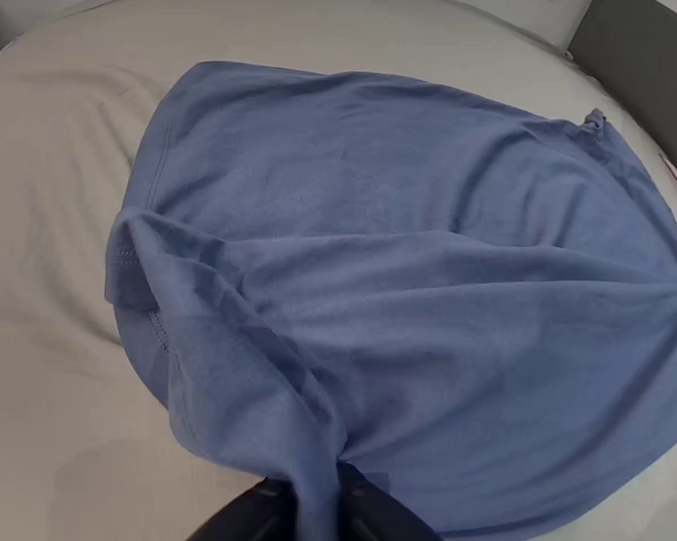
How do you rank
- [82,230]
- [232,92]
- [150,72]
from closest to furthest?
[82,230] < [232,92] < [150,72]

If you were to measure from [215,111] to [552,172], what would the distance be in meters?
0.271

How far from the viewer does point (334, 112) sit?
21.6 centimetres

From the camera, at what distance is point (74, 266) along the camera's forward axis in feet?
0.430

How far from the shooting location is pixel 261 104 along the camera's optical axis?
208mm

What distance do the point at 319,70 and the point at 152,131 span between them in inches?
6.61

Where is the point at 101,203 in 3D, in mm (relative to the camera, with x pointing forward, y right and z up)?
(152, -136, 45)

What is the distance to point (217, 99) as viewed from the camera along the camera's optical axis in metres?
0.199

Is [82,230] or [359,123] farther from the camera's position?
[359,123]

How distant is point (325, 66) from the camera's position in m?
0.278

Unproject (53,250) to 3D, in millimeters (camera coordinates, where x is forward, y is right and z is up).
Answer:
(131, -156, 19)

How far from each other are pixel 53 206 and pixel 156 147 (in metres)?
0.076

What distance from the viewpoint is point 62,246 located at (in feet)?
0.439

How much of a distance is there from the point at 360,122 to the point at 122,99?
7.94 inches

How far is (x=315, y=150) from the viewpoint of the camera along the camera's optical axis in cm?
19.8

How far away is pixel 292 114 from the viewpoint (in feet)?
0.686

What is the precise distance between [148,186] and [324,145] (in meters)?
0.111

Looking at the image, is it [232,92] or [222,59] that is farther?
[222,59]

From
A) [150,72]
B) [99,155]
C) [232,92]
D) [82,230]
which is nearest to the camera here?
[82,230]

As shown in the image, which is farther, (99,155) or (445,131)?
(445,131)

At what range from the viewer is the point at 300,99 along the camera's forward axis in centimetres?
21.6

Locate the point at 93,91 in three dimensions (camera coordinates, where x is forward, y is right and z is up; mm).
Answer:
(222, -227, 189)

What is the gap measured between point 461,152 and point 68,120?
32.1 centimetres
